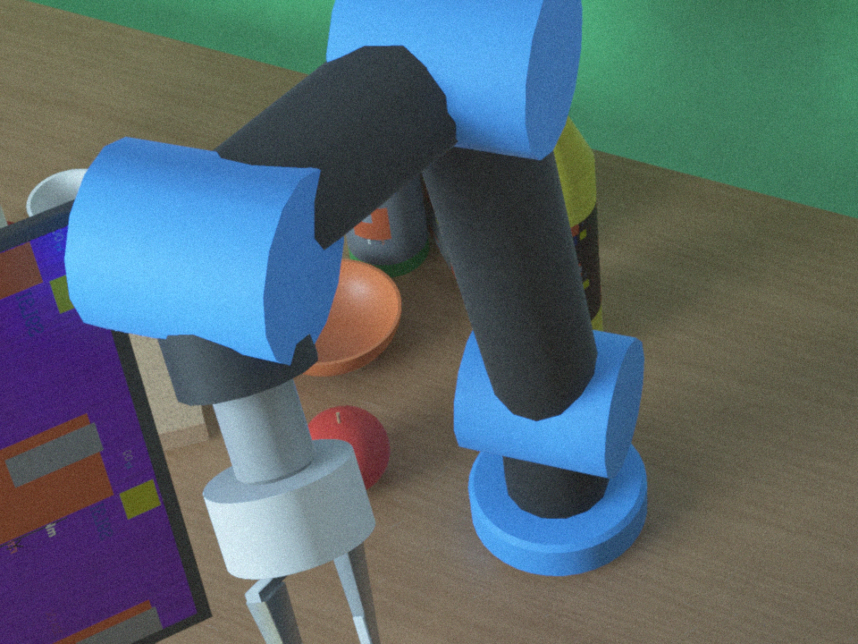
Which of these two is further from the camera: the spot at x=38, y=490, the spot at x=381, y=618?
The spot at x=381, y=618
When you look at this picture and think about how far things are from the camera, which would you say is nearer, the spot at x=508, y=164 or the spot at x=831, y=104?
The spot at x=508, y=164
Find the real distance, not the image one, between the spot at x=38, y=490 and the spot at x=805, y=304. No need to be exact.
71 centimeters
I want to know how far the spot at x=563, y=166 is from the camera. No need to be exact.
141 centimeters
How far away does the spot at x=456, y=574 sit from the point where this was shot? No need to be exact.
141 centimeters
